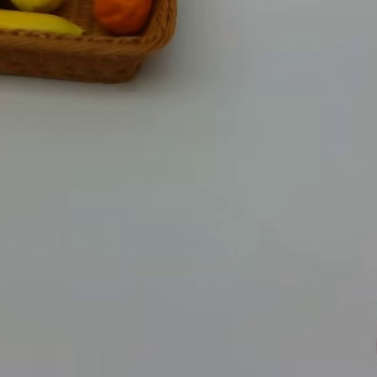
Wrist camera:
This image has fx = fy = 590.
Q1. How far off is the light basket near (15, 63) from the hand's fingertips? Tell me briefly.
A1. Around 44.0cm, I'd say.

